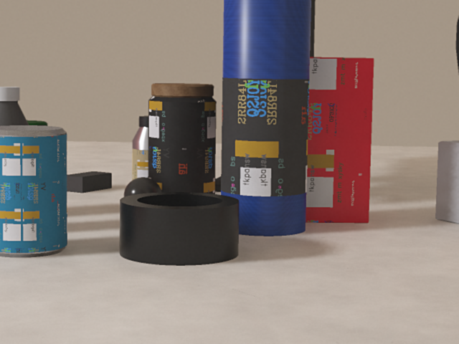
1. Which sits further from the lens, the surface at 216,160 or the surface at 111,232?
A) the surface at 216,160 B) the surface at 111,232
A
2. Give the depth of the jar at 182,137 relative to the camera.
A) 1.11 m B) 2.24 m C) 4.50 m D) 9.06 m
A
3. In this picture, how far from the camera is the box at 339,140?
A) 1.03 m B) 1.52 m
A
